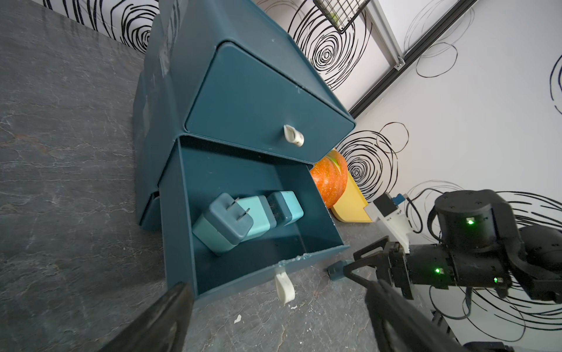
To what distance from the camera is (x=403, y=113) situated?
2.517ft

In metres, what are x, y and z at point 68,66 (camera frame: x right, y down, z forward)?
(-0.318, -0.158, 0.297)

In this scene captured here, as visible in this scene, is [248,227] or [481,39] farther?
[481,39]

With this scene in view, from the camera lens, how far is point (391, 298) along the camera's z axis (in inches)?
3.04

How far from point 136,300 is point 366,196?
0.820 m

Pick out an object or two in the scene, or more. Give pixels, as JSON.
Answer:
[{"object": "drawer", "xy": [243, 275]}]

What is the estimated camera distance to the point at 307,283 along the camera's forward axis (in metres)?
0.350

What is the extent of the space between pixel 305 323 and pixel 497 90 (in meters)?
0.816

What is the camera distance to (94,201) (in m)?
0.222

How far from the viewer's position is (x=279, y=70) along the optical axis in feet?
0.468

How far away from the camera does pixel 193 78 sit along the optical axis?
0.453 ft

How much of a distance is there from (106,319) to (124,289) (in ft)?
0.081

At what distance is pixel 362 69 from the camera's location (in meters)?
0.756

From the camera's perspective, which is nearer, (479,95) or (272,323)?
(272,323)

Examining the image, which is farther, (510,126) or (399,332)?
(510,126)

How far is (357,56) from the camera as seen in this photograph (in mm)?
706

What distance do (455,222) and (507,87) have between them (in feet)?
2.041

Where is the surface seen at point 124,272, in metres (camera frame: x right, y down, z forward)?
(-0.160, 0.091, 0.203)
